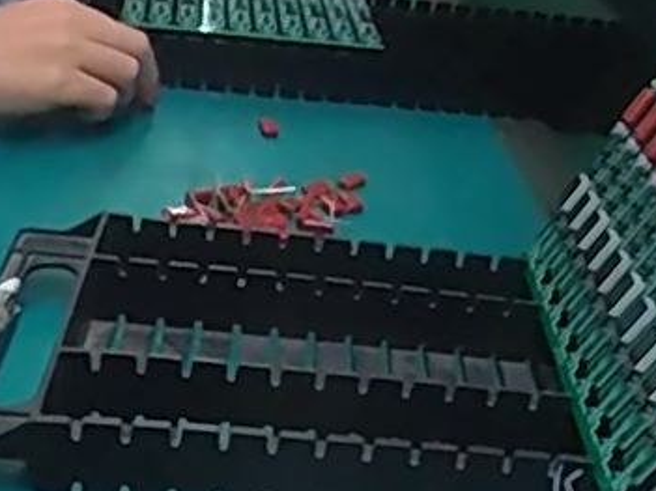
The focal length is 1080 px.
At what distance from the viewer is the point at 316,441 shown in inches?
13.82

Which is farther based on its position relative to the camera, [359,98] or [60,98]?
[359,98]

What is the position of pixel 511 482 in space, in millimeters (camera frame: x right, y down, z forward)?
(62, 80, 362)

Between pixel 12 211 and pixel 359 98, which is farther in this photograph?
pixel 359 98

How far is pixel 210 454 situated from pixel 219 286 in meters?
0.098

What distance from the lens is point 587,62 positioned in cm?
76.5

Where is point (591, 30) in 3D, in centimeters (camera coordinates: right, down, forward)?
(19.6, -16.0, 79.2)

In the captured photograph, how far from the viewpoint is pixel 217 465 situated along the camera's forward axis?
14.02 inches

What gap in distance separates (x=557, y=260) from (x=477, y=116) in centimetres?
27.6

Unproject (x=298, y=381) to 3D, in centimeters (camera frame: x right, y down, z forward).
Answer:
(-1.0, 4.8, 38.0)

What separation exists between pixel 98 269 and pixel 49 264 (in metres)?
0.028

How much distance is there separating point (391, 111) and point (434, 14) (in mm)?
153

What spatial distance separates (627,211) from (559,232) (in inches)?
1.75

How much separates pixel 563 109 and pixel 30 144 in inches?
13.53

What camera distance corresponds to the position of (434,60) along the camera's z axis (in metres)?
0.749

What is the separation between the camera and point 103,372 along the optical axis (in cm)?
37.9

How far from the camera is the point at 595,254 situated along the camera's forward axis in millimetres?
423

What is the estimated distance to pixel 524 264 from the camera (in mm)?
476

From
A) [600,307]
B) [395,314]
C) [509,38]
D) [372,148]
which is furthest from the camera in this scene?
[509,38]

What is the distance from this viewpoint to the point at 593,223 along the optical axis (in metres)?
0.439

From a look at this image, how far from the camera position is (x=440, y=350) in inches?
17.77

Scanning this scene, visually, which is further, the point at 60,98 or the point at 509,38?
the point at 509,38

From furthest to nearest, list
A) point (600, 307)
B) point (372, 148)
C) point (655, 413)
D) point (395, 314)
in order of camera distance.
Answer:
point (372, 148) > point (395, 314) > point (600, 307) > point (655, 413)
